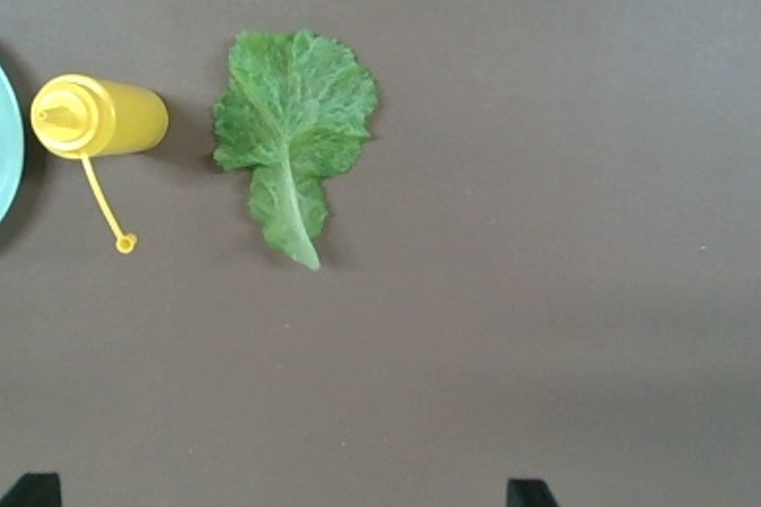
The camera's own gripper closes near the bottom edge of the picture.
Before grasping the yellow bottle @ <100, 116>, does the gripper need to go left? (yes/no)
Yes
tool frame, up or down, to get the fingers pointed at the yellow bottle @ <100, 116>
Up
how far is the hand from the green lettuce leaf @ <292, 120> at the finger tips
40.1 cm
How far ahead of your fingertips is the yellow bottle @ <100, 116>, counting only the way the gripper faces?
26.8 cm
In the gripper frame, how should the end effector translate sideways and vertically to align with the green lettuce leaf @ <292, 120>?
Left: 2.0 cm, up: 8.7 cm
